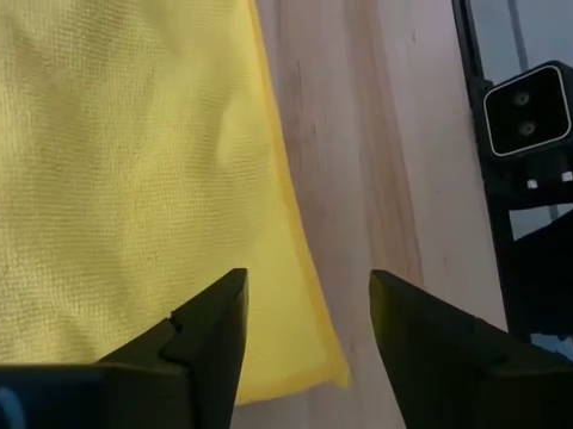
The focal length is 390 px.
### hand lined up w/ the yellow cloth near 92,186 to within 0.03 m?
No

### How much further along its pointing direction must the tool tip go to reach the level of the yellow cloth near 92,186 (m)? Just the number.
0.039

